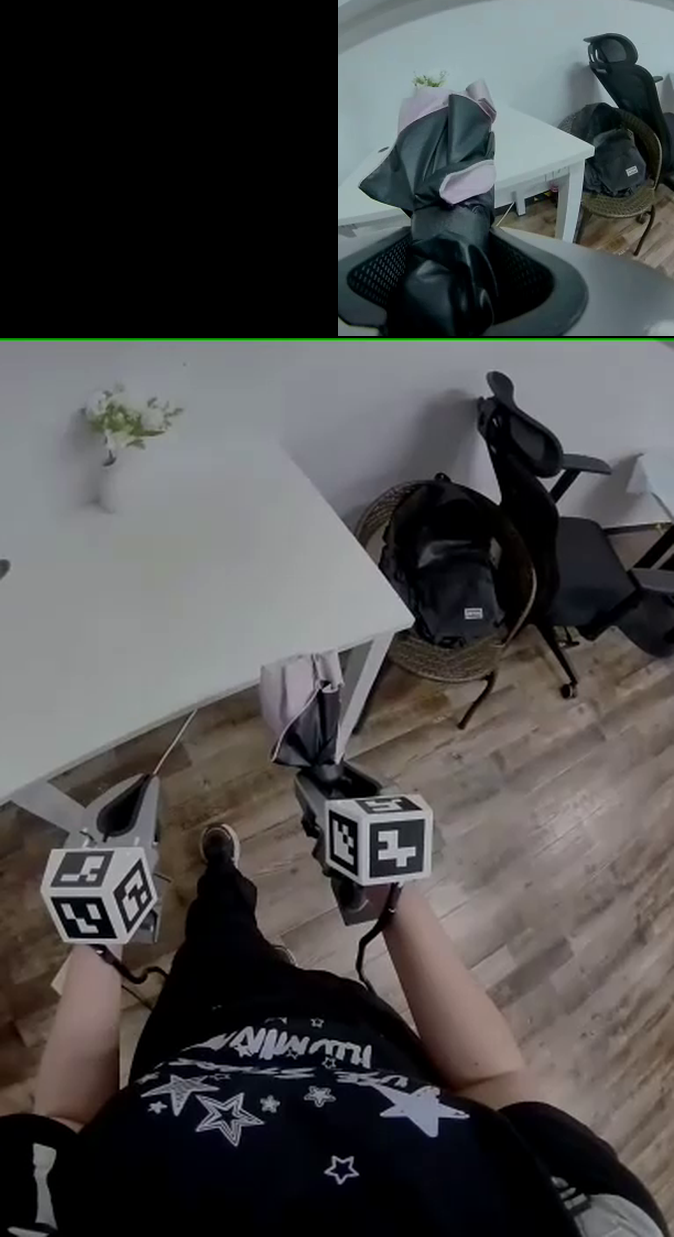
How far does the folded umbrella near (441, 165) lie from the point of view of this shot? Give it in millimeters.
Around 100 millimetres.
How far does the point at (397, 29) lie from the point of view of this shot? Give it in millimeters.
Around 507 millimetres.
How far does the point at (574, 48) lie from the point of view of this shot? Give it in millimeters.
Around 849 millimetres.
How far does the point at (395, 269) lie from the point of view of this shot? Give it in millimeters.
Around 76 millimetres.
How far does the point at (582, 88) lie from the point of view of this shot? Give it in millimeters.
Around 978 millimetres.
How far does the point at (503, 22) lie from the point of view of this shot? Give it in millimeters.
Around 668 millimetres.
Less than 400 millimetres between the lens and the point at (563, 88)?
No
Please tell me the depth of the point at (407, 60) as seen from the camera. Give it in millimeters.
The camera is 598 millimetres from the point at (407, 60).
